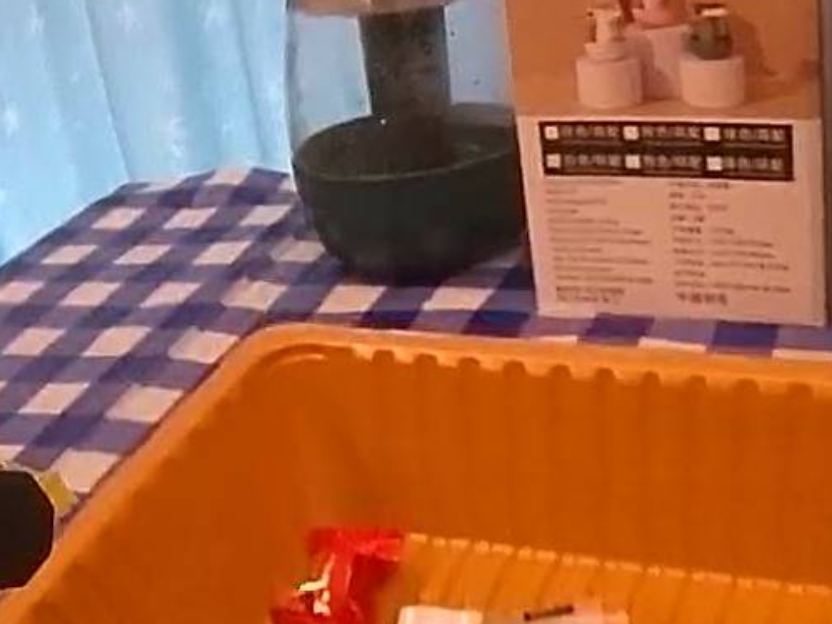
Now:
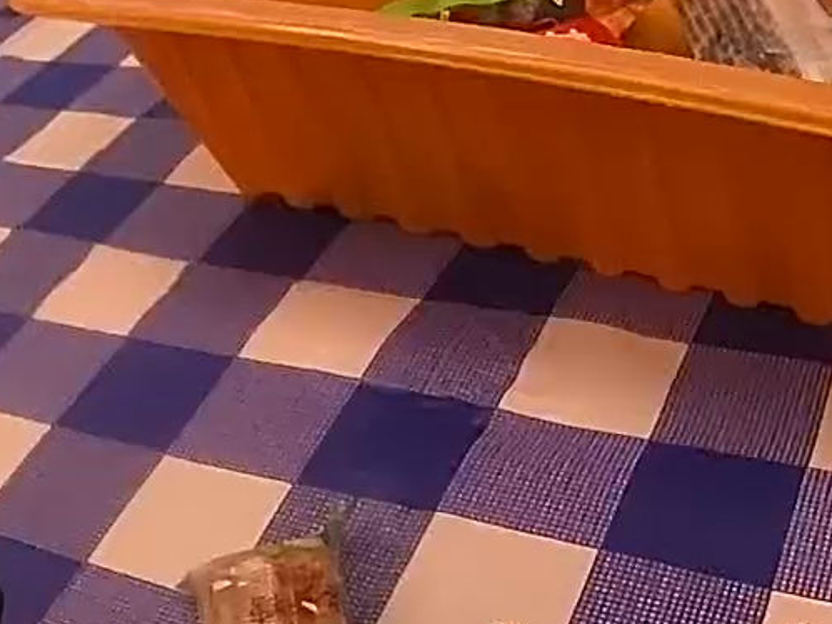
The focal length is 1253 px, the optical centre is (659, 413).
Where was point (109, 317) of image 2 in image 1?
out of view
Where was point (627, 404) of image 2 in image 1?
out of view
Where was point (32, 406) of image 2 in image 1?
out of view
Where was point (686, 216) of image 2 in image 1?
out of view
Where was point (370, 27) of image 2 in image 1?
out of view
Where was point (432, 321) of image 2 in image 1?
out of view
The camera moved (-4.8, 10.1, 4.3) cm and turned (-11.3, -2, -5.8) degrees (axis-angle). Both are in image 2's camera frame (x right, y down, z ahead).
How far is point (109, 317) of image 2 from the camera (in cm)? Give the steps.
Same point in image 1: out of view, so can't triangulate
Estimated depth ≈ 24.5 cm
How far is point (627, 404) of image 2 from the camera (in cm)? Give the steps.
Same point in image 1: out of view, so can't triangulate
Estimated depth ≈ 22.3 cm
